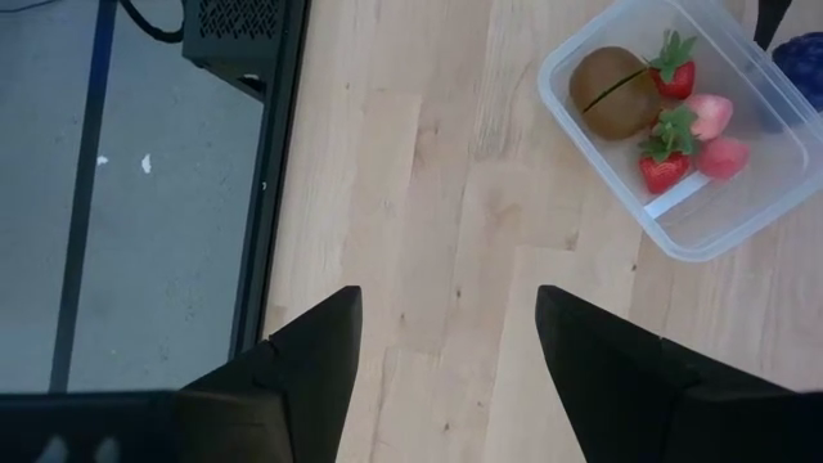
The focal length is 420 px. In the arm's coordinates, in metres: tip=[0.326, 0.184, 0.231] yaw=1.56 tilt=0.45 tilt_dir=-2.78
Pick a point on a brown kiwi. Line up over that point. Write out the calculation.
Brown kiwi: pixel (611, 93)
Where the gripper would land: (479, 277)
Offset right in the picture ≈ 0.093 m
Offset up in the picture ≈ 0.126 m
Picture right, in the arm's axes = (cos(yaw), sin(yaw)) = (cos(1.56), sin(1.56)) = (0.011, 1.000)
Picture up, in the arm's axes = (-sin(yaw), cos(yaw)) = (-1.000, 0.011)
Move = offset right · picture right + offset up · picture up = 0.093 · (0.011, 1.000) + 0.126 · (-1.000, 0.011) = (-0.125, 0.094) m
Target = tip + move = (0.326, 0.184) + (-0.125, 0.094) = (0.201, 0.278) m
Distance to move = √((-0.125)² + 0.094²) = 0.156 m
Lined up before the move (within 0.02 m)? 0.156 ≥ 0.02, so no
